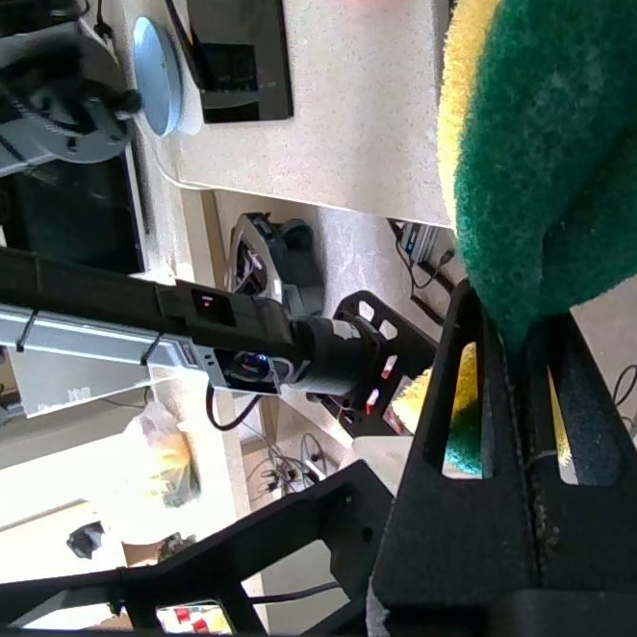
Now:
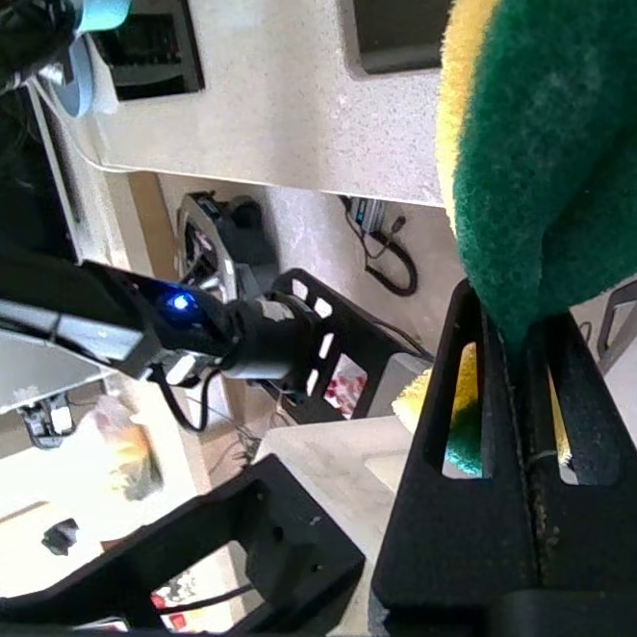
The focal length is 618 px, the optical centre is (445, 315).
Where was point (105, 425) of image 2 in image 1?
[151, 430]
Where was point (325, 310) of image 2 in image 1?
[391, 332]
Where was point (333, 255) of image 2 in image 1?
[379, 282]
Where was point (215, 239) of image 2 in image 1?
[266, 258]
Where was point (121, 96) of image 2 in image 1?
[208, 119]
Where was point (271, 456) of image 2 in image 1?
[360, 462]
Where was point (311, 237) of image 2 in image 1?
[359, 263]
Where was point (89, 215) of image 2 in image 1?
[159, 227]
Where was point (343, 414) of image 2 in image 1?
[397, 432]
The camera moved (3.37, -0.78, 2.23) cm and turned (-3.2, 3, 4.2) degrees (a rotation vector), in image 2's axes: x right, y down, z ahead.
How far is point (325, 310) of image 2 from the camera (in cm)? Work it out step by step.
Match in image 1: (391, 332)
Lens distortion: small
Corrected for the turn = (391, 332) rotated by (3.2, -3, -4.2) degrees = (358, 303)
Shift in x = 358 - 325 = 33 px
Pixels from centre = 358 - 445 = -87 px
Depth = (focal length * move right - pixels from centre * move ahead) / shift = (618 * 3.37 - (-87) * 2.23) / 33 = (2082.66 - (-194.01)) / 33 = 2276.67 / 33 = 69.0 cm
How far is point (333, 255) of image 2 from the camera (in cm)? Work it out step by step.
Match in image 1: (379, 282)
Lens distortion: small
Corrected for the turn = (379, 282) rotated by (3.2, -3, -4.2) degrees = (342, 253)
Shift in x = 342 - 333 = 9 px, too small to triangulate
Depth ≈ 220.9 cm
